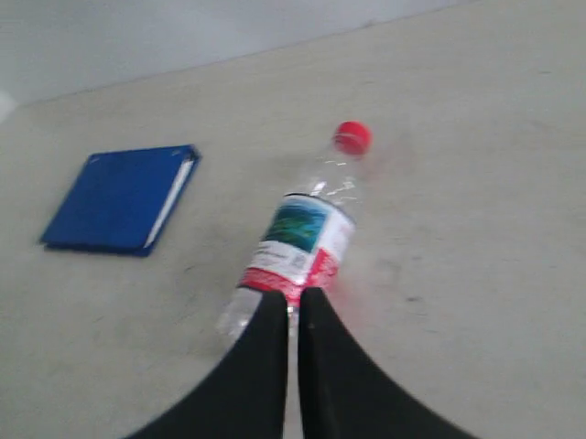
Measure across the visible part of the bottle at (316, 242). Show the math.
Actual size ≈ 6.2 cm
Edge pixels: (272, 220), (342, 256)
Size in pixels = √((342 - 272)² + (256 - 220)²) = 79 px
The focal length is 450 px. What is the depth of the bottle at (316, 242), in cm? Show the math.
Depth = focal length × actual size / size in pixels = 450 × 6.2 / 79 = 35.3 cm
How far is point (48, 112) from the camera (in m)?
0.902
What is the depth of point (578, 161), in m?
0.346
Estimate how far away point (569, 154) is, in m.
0.353
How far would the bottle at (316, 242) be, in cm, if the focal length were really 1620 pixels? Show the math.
Depth = focal length × actual size / size in pixels = 1620 × 6.2 / 79 = 127.1 cm
